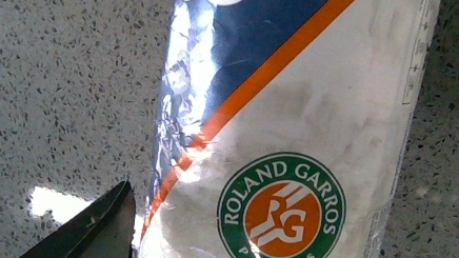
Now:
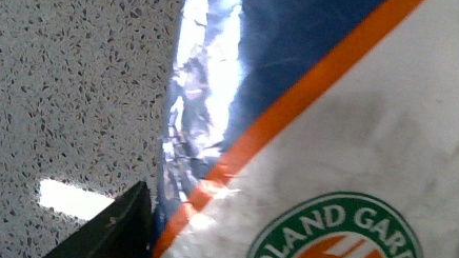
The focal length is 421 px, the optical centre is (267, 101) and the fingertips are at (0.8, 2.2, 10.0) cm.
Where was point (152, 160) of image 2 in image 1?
[153, 150]
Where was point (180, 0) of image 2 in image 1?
[171, 17]
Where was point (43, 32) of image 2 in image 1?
[57, 40]
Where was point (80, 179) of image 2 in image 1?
[89, 168]
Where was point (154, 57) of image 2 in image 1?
[154, 61]
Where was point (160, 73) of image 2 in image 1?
[159, 74]
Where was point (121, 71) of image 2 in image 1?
[126, 73]
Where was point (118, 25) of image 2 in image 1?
[123, 35]
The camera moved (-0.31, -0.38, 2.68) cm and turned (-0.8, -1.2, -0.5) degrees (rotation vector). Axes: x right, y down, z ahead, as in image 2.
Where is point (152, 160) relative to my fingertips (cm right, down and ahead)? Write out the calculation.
Same point in image 1: (153, 150)
Lens distortion: small
With the camera's turn undone = (153, 150) rotated by (0.8, 1.2, 0.5) degrees = (162, 143)
Disparity in y = 143 − 160 = -17 px
Pixels from centre = 143 − 101 = 42 px
Depth = (focal length × move down − pixels from centre × move ahead) ÷ disparity = (421 × (-0.38) − 42 × 2.68) ÷ (-17) = (-159.98 − 112.56) ÷ (-17) = -272.54 ÷ (-17) = 16.0 cm
Right of the camera = (x − centre x) × depth ÷ focal length = (152 − 267) × 16.0 ÷ 421 = -4.4 cm
Down from the camera = (y − centre y) × depth ÷ focal length = (160 − 101) × 16.0 ÷ 421 = 2.2 cm
Offset = (right, down, depth) − fingertips = (-4.4, 2.2, 16.0) − (0.8, 2.2, 10.0) = (-5.2, 0.0, 6.0) cm
Between the fingers? no
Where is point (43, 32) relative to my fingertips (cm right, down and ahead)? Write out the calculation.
Same point in image 1: (57, 40)
Lens distortion: small
With the camera's turn undone = (57, 40) rotated by (0.8, 1.2, 0.5) degrees = (68, 33)
Disparity in x = 68 − 43 = 25 px
Pixels from centre = 68 − 267 = -199 px
Depth = (focal length × move right − pixels from centre × move ahead) ÷ disparity = (421 × (-0.31) − (-199) × 2.68) ÷ 25 = (-130.51 − (-533.32)) ÷ 25 = 402.81 ÷ 25 = 16.1 cm
Right of the camera = (x − centre x) × depth ÷ focal length = (43 − 267) × 16.1 ÷ 421 = -8.6 cm
Down from the camera = (y − centre y) × depth ÷ focal length = (32 − 101) × 16.1 ÷ 421 = -2.6 cm
Offset = (right, down, depth) − fingertips = (-8.6, -2.6, 16.1) − (0.8, 2.2, 10.0) = (-9.4, -4.8, 6.1) cm
Between the fingers? no
